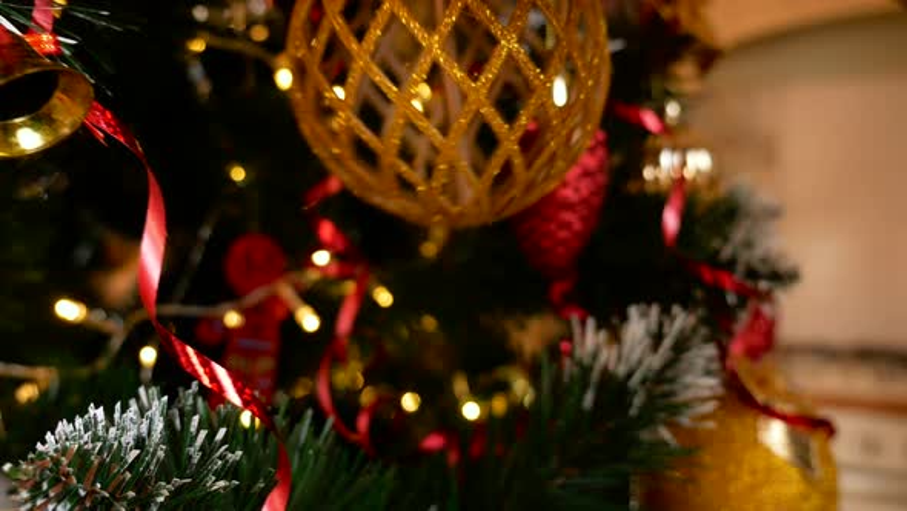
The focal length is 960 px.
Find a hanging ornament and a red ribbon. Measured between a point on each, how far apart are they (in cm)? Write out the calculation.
Hanging ornament: at (564, 214), depth: about 54.1 cm
Red ribbon: at (726, 282), depth: about 54.7 cm
Offset in the image plane: about 10.1 cm
Depth offset = 54.7 - 54.1 = 0.6 cm
Total distance = sqrt(offset in the image plane^2 + depth offset^2) = sqrt(10.1^2 + 0.6^2) = 10.1 cm
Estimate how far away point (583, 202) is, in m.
0.542
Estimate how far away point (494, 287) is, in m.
0.652
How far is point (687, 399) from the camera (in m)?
0.485
